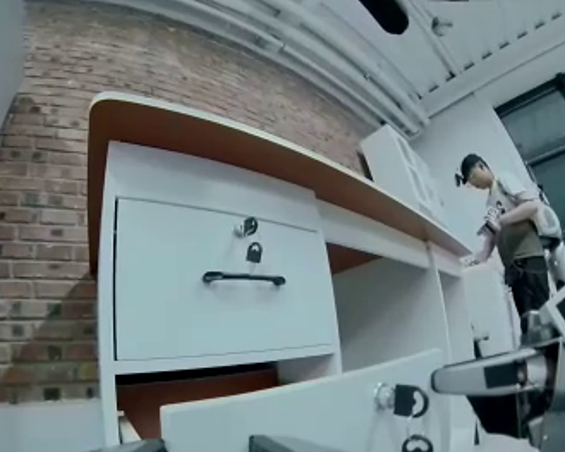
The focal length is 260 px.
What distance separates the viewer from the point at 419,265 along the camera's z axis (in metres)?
0.714

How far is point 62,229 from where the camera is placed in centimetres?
60.6

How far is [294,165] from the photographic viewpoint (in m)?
0.401

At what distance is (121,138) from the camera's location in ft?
0.893

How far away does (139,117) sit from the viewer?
0.849ft

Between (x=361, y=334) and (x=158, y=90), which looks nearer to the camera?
(x=361, y=334)

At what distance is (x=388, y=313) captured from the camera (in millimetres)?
828

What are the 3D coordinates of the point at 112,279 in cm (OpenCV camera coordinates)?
(-15.6, 4.3, 20.4)

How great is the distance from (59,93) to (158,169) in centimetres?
99.9

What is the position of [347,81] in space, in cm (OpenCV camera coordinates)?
(60.5, -126.3, 236.1)

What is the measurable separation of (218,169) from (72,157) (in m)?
0.738

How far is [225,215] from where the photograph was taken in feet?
1.066

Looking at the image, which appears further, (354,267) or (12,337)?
(354,267)

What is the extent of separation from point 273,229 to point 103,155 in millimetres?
244

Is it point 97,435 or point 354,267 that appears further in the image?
point 354,267

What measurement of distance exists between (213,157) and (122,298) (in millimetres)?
221

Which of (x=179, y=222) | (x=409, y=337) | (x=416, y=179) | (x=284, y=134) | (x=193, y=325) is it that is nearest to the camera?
(x=193, y=325)

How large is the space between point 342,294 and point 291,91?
5.054 feet

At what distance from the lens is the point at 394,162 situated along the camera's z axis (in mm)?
1912

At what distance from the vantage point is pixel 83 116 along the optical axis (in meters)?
0.825

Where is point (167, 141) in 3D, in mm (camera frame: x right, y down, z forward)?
(-131, -108, 301)

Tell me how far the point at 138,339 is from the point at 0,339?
61.4cm

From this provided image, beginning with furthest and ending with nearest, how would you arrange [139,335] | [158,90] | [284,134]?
[284,134]
[158,90]
[139,335]
